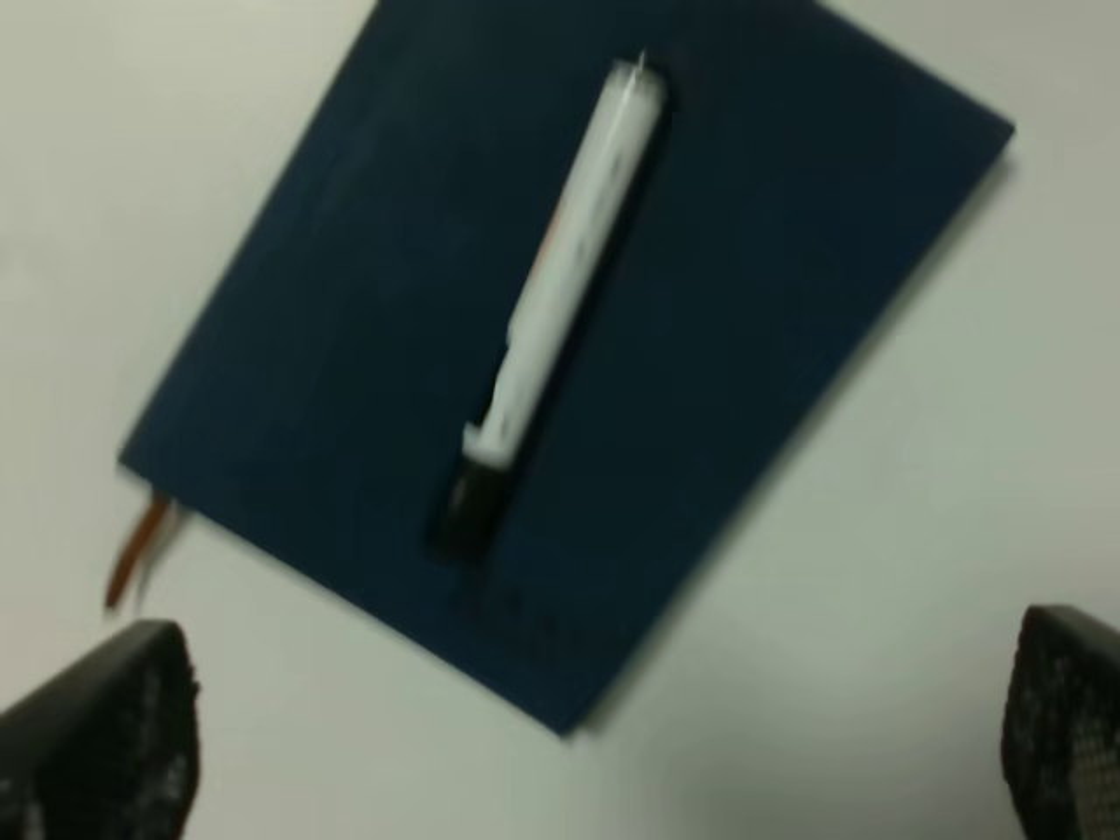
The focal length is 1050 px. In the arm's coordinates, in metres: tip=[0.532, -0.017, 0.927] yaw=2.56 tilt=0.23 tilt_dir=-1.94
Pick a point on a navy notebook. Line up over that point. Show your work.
Navy notebook: at (305, 419)
Spot straight below the gripper: (602, 438)
Gap right in the picture ≈ -0.081 m
Gap up in the picture ≈ 0.005 m
Picture right, in the arm's axes = (cos(yaw), sin(yaw)) = (cos(2.56), sin(2.56)) = (-0.836, 0.549)
Picture up, in the arm's axes = (-sin(yaw), cos(yaw)) = (-0.549, -0.836)
Move = gap right * picture right + gap up * picture up = -0.081 * (-0.836, 0.549) + 0.005 * (-0.549, -0.836) = (0.065, -0.049) m
Target = tip + move = (0.532, -0.017) + (0.065, -0.049) = (0.597, -0.066) m
Length of the move = sqrt(0.065^2 + (-0.049)^2) = 0.081 m
Lined up to begin with (within 0.02 m)? 0.081 >= 0.02, so no
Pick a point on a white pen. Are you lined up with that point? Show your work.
White pen: at (632, 100)
Spot straight below the gripper: (602, 438)
Gap right in the picture ≈ 0.007 m
Gap up in the picture ≈ 0.087 m
Picture right, in the arm's axes = (cos(yaw), sin(yaw)) = (cos(2.56), sin(2.56)) = (-0.836, 0.549)
Picture up, in the arm's axes = (-sin(yaw), cos(yaw)) = (-0.549, -0.836)
Move = gap right * picture right + gap up * picture up = 0.007 * (-0.836, 0.549) + 0.087 * (-0.549, -0.836) = (-0.054, -0.069) m
Target = tip + move = (0.532, -0.017) + (-0.054, -0.069) = (0.478, -0.086) m
Length of the move = sqrt((-0.054)^2 + (-0.069)^2) = 0.088 m
Lined up (within 0.02 m)? 0.088 >= 0.02, so no
